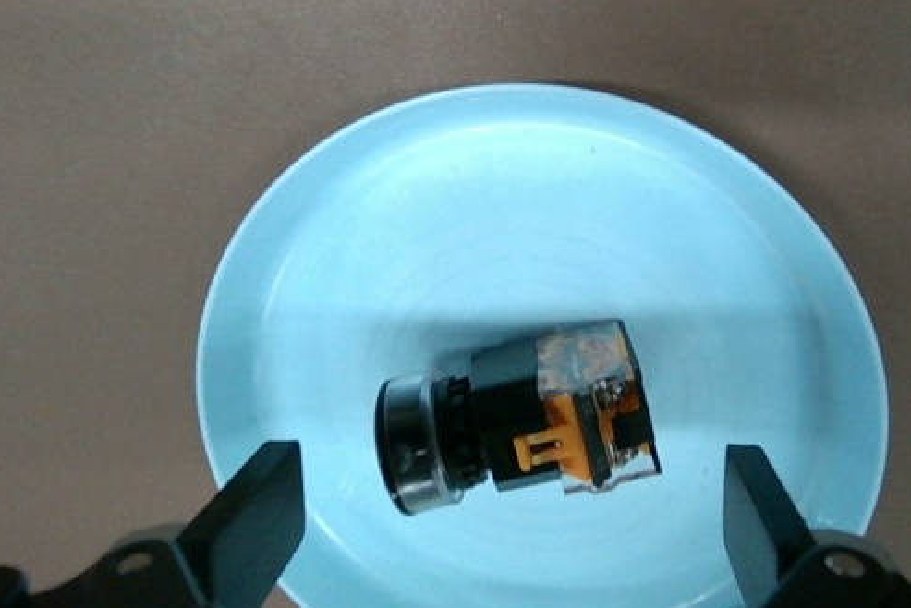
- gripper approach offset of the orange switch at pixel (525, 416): 0.8cm
